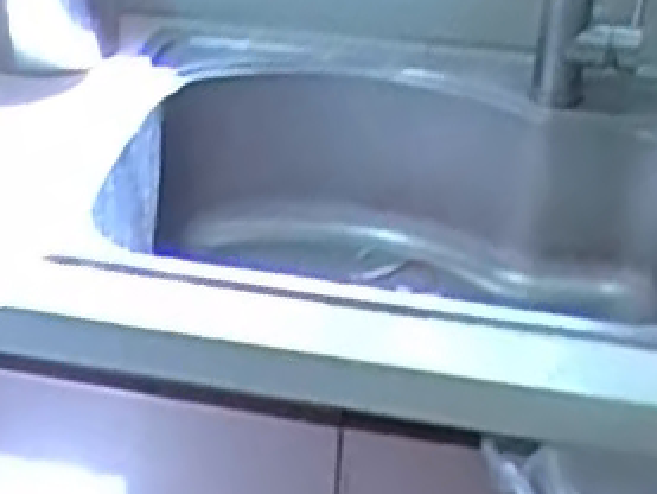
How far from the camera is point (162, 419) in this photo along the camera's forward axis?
3.528 ft

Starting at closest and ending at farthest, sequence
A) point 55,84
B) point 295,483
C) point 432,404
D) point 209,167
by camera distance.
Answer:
point 432,404, point 295,483, point 55,84, point 209,167

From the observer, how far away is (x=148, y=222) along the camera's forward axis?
1249 mm

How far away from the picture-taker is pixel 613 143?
131.2 centimetres

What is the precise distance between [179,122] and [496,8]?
0.328 meters

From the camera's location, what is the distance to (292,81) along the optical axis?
131.0cm

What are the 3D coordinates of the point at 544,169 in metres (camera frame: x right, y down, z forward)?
(0.211, -0.076, 1.346)

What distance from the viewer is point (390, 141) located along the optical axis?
1353mm

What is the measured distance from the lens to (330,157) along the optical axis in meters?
1.365

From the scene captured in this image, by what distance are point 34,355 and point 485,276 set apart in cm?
50.7

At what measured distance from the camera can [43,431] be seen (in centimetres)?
114.1

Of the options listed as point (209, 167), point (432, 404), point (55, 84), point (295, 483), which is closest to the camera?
point (432, 404)

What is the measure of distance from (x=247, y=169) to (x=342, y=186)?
99mm

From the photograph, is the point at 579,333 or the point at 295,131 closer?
the point at 579,333

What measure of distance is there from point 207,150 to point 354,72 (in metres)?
0.174

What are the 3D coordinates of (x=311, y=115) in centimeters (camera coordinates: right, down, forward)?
(-1.7, -13.0, 133.0)

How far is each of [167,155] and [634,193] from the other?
460mm

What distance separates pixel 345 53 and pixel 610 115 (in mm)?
257

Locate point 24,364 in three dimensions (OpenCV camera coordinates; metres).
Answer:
(-0.236, 0.091, 1.019)

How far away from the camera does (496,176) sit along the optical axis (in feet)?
4.466

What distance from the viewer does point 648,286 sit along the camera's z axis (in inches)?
52.59

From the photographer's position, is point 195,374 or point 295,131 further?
point 295,131

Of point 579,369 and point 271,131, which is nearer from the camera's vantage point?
point 579,369
